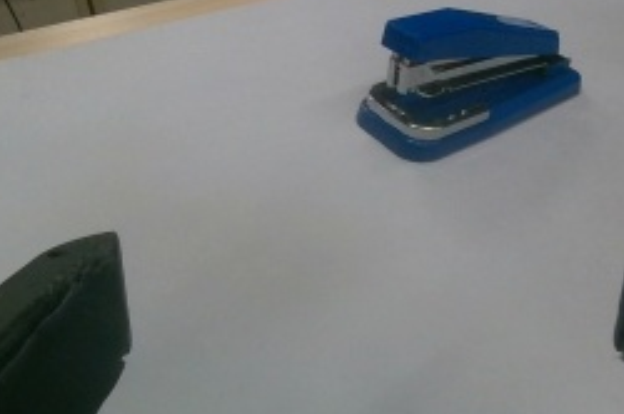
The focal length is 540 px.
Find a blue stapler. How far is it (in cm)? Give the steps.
Position in the image: (480, 71)
Endpoints: (356, 118), (543, 28)
Size in the image = sqrt((543 - 356)^2 + (118 - 28)^2) = 208 px
Real size: about 11.1 cm
Depth = focal length * real size / size in the image = 540 * 11.1 / 208 = 28.8 cm
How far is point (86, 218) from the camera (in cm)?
23.9
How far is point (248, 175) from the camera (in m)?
0.262
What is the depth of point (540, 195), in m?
0.250
